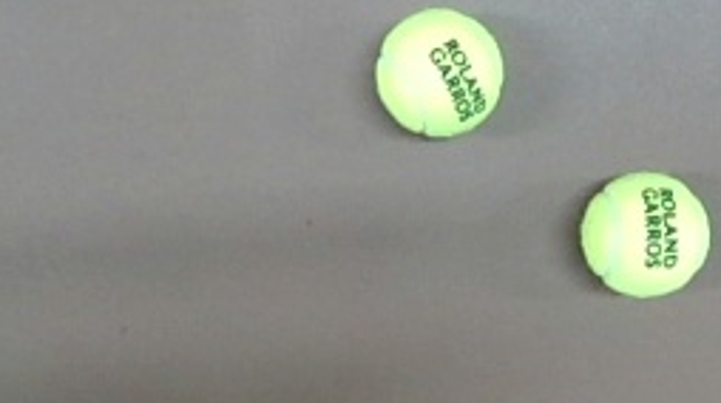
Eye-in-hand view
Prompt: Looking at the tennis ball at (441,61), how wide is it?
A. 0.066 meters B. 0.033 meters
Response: A. 0.066 meters

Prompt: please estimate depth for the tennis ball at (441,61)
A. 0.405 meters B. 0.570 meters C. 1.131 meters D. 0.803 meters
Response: B. 0.570 meters

